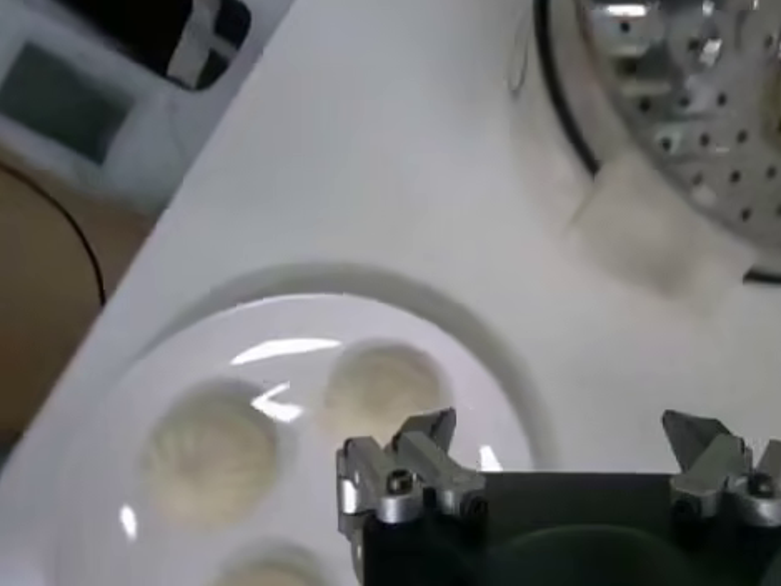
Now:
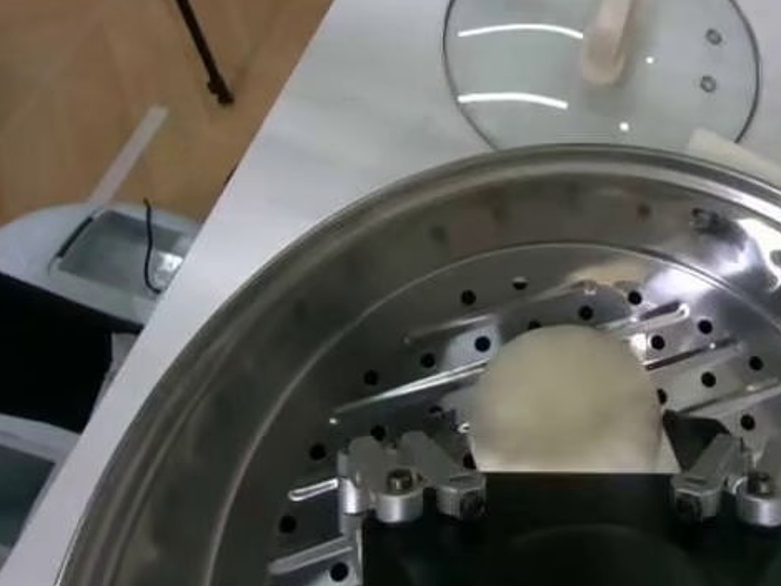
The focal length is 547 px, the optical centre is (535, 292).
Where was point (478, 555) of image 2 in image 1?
on the gripper
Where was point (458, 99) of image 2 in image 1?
out of view
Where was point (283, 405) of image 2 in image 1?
out of view
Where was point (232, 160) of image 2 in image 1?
out of view
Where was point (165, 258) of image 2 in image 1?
out of view
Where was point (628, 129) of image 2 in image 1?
out of view
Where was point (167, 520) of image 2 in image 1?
out of view
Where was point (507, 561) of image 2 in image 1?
on the gripper
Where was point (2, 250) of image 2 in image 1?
out of view
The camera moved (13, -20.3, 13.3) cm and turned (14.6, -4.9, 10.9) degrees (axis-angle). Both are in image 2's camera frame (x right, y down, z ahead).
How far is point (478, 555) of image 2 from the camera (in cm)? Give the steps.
Same point in image 1: it moves with the camera, so can't triangulate
Depth by eye ≈ 13.5 cm
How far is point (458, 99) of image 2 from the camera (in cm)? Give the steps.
Same point in image 1: out of view, so can't triangulate
Depth by eye ≈ 45.4 cm
